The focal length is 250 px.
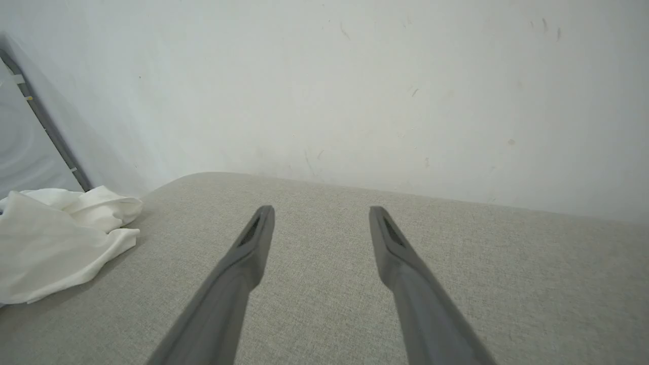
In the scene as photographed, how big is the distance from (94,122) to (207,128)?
67.1 centimetres

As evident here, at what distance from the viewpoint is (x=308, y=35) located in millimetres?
443

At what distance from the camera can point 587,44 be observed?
0.961ft

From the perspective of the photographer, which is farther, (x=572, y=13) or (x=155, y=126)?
(x=155, y=126)

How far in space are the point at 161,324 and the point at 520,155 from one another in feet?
1.715

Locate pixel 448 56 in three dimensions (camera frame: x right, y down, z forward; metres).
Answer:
(0.188, -0.189, 0.368)

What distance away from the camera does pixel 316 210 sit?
0.354 m

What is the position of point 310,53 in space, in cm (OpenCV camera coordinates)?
(-2.3, -23.8, 45.8)

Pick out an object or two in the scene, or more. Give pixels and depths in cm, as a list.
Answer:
- garment (56, 238): 24.0 cm
- white wall (355, 92): 46.0 cm

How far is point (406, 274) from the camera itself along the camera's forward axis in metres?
0.071

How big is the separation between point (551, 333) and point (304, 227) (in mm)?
245

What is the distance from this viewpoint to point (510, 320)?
18.7cm

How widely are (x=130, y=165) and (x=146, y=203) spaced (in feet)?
2.447

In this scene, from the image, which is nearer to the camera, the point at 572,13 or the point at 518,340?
the point at 518,340

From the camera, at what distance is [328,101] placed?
493mm

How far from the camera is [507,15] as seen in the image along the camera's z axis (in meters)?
0.315

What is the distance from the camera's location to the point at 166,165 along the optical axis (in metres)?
0.892

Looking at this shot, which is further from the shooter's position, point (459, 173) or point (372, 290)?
point (459, 173)
